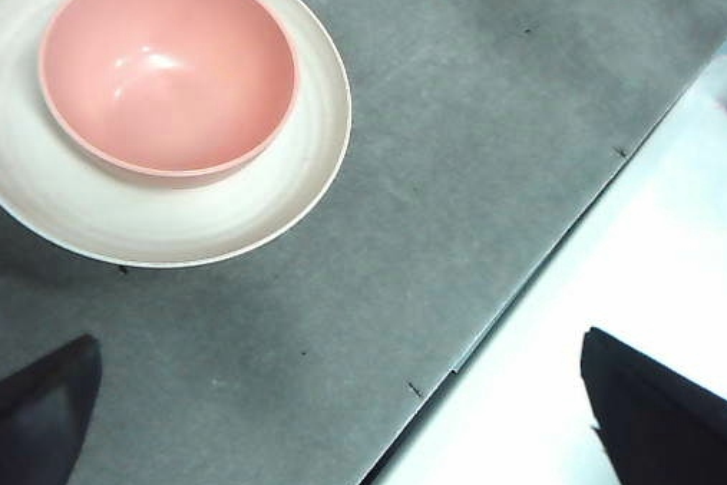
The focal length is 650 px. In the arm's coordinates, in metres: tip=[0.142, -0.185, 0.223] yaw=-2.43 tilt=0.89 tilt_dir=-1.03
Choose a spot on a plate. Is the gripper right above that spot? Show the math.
Plate: at (105, 213)
Going straight down, the gripper lands at: (253, 476)
Gap right in the picture: about -0.084 m
Gap up in the picture: about 0.117 m
Picture right, in the arm's axes = (cos(yaw), sin(yaw)) = (cos(-2.43), sin(-2.43)) = (-0.757, -0.653)
Picture up, in the arm's axes = (-sin(yaw), cos(yaw)) = (0.653, -0.757)
Move = gap right * picture right + gap up * picture up = -0.084 * (-0.757, -0.653) + 0.117 * (0.653, -0.757) = (0.140, -0.034) m
Goal = tip + move = (0.142, -0.185) + (0.140, -0.034) = (0.282, -0.219) m
Length of the move = sqrt(0.140^2 + (-0.034)^2) = 0.144 m
Lined up (within 0.02 m)? 0.144 >= 0.02, so no
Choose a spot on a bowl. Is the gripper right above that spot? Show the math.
Bowl: at (168, 69)
Going straight down, the gripper lands at: (253, 476)
Gap right in the picture: about -0.065 m
Gap up in the picture: about 0.211 m
Picture right, in the arm's axes = (cos(yaw), sin(yaw)) = (cos(-2.43), sin(-2.43)) = (-0.757, -0.653)
Picture up, in the arm's axes = (-sin(yaw), cos(yaw)) = (0.653, -0.757)
Move = gap right * picture right + gap up * picture up = -0.065 * (-0.757, -0.653) + 0.211 * (0.653, -0.757) = (0.187, -0.117) m
Goal = tip + move = (0.142, -0.185) + (0.187, -0.117) = (0.329, -0.302) m
Length of the move = sqrt(0.187^2 + (-0.117)^2) = 0.221 m
Lined up (within 0.02 m)? 0.221 >= 0.02, so no
